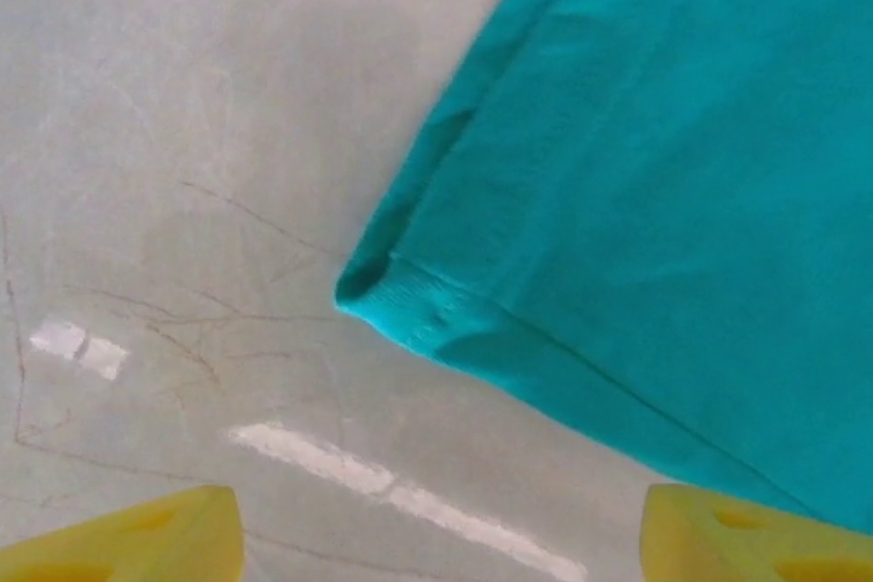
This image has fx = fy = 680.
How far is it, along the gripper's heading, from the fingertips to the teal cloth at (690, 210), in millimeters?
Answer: about 42 mm
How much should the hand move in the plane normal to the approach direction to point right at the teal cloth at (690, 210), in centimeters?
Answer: right 4.4 cm, then up 2.9 cm
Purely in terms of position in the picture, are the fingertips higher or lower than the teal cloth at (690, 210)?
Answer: lower
